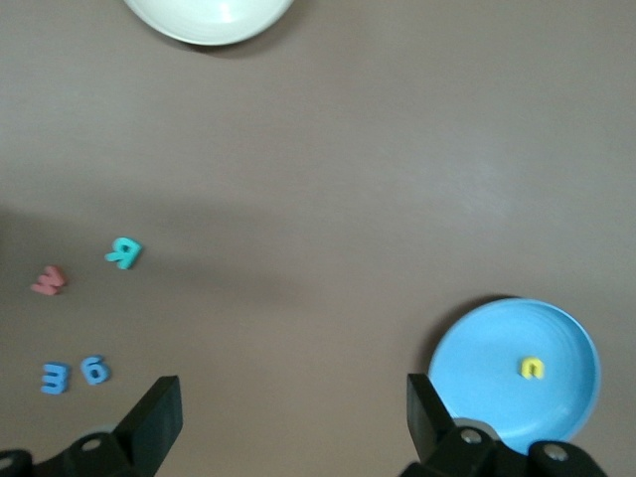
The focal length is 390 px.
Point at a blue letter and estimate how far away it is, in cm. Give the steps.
Position in the image: (126, 248)
Opposite edges: (112, 246), (135, 259)
Span in the image = sqrt((135 - 112)^2 + (259 - 246)^2) = 26 px
Actual span ≈ 3.0 cm
Distance = focal length * actual span / span in the image = 390 * 3.0 / 26 = 45.0 cm
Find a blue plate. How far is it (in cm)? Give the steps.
Position in the image: (475, 377)
Opposite edges: (448, 331), (592, 409)
Span in the image = sqrt((592 - 448)^2 + (409 - 331)^2) = 164 px
Actual span ≈ 19.6 cm
Distance = focal length * actual span / span in the image = 390 * 19.6 / 164 = 46.6 cm
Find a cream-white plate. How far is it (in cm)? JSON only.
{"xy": [197, 22], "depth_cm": 40.4}
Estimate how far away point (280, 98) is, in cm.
42.2
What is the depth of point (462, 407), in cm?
46.0
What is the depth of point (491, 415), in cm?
46.3
